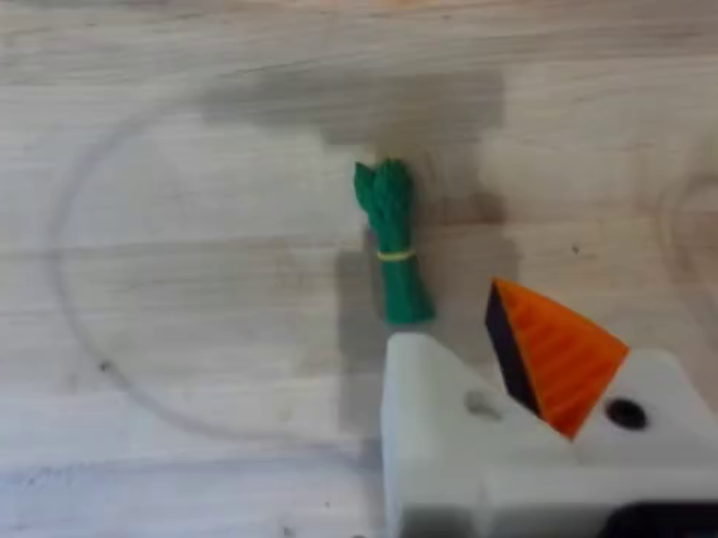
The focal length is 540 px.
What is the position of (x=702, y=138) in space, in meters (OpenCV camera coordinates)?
(0.204, -0.078, 0.322)

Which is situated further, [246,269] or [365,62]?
[246,269]

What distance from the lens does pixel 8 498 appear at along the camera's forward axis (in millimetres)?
350

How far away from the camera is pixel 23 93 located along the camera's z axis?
302mm

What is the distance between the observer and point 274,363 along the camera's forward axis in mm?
340

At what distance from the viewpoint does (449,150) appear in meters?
0.318

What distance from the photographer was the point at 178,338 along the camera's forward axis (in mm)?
334

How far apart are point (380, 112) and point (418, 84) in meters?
0.026

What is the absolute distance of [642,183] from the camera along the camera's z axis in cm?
32.6

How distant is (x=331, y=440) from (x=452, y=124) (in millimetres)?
210

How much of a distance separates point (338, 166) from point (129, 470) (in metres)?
0.235

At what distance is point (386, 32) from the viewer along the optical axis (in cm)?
30.3

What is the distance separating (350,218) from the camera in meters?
0.324

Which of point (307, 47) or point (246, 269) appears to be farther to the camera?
point (246, 269)

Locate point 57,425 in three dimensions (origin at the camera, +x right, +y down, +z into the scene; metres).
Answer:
(-0.189, 0.098, 0.342)

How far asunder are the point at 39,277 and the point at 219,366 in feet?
0.384

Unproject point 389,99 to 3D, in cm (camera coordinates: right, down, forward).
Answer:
(1.8, -9.6, 31.0)

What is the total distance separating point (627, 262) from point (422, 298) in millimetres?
132

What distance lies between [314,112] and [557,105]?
14.0 cm

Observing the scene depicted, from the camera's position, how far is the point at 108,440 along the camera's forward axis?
34.5 cm
